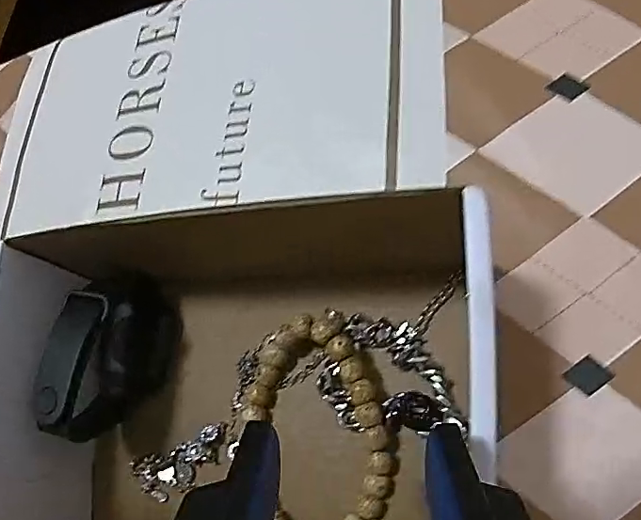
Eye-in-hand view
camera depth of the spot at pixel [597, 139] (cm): 21
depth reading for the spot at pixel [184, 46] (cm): 30
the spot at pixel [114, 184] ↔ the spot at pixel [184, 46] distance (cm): 8
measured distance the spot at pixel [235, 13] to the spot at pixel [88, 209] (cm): 13
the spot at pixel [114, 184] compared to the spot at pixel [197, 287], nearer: spot at pixel [197, 287]
